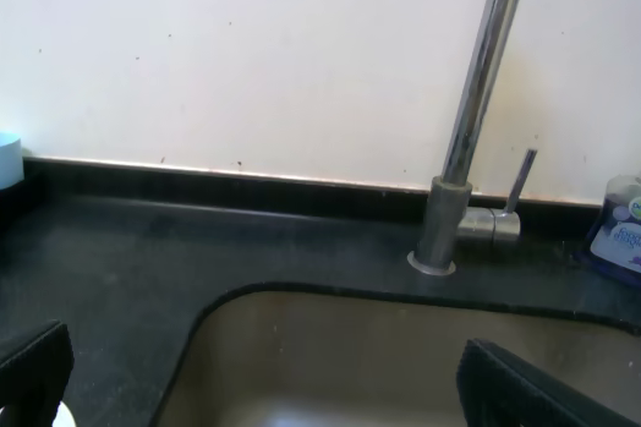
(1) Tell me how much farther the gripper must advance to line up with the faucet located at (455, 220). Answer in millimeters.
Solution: 255 mm
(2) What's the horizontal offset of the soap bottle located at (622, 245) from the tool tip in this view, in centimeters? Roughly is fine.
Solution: right 34 cm
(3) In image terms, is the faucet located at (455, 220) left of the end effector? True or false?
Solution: false
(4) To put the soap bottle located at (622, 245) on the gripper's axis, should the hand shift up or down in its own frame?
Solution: down
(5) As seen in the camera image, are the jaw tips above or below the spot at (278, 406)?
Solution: above
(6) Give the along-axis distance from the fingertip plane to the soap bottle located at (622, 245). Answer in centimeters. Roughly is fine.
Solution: 26 cm
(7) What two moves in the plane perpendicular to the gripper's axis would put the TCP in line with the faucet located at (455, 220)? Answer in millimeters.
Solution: right 172 mm, down 107 mm
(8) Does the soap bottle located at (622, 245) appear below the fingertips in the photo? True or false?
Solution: false
